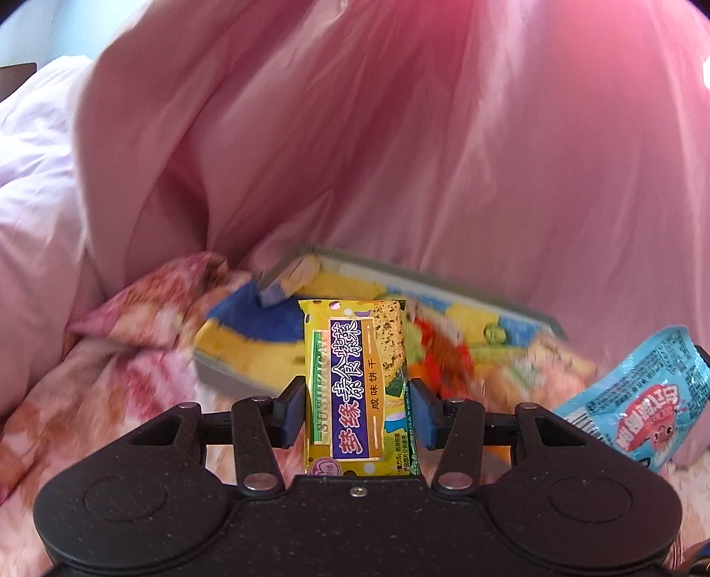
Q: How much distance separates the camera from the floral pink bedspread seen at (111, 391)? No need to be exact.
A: 24 centimetres
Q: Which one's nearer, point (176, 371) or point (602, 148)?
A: point (176, 371)
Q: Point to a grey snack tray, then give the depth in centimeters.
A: (444, 293), 42 centimetres
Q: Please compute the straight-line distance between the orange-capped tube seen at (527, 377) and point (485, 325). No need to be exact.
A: not in the image
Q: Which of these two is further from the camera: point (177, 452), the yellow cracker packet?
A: the yellow cracker packet
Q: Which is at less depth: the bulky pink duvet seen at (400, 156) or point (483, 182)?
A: point (483, 182)
